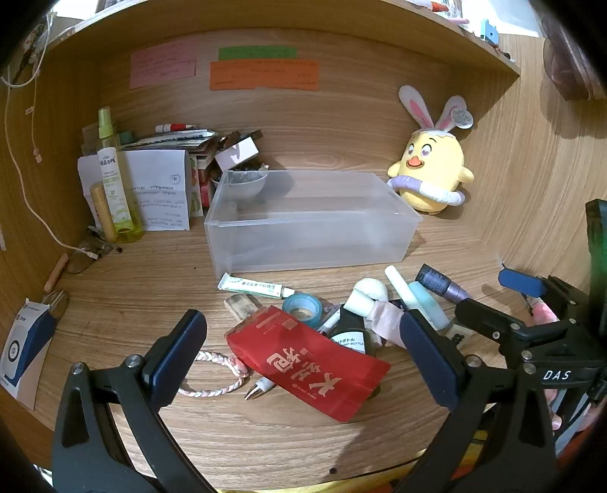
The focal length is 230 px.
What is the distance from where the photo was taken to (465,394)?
0.05 meters

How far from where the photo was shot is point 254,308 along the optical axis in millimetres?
225

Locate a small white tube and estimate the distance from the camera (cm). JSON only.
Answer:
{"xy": [256, 286], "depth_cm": 24.5}

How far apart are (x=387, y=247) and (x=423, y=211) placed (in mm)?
216

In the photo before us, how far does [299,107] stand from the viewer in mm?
401

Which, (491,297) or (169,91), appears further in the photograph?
(169,91)

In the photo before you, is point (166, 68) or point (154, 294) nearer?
point (154, 294)

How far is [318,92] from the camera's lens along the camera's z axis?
38.8 centimetres

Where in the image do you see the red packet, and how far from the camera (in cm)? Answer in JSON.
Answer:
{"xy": [307, 366], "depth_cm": 14.8}

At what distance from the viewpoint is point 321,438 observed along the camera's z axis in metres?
0.13

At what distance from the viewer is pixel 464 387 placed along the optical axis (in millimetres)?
51

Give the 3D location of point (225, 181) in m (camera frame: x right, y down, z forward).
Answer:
(-0.114, -0.094, 0.322)

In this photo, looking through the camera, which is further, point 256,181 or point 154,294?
point 256,181

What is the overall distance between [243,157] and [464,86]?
0.51m

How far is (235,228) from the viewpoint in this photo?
230 mm

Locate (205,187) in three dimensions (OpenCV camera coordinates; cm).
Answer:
(-16.5, -9.8, 36.2)

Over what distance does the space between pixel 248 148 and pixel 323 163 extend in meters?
0.18

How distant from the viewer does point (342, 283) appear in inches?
10.86

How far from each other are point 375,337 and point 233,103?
0.44 m
